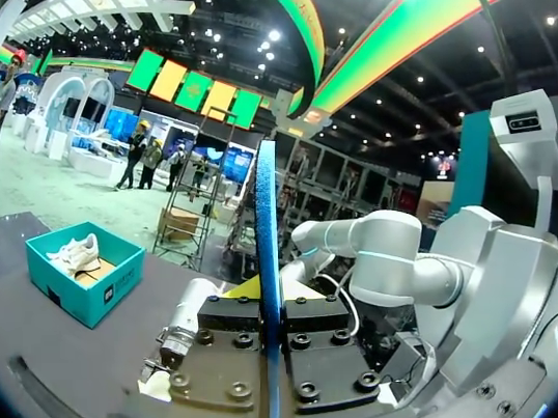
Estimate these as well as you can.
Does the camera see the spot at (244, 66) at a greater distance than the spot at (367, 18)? yes
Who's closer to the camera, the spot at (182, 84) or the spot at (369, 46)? It looks like the spot at (369, 46) is nearer.
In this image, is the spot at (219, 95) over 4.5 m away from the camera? yes
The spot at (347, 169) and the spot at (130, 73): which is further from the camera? I'd go with the spot at (130, 73).
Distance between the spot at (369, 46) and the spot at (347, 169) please ~3.2 m
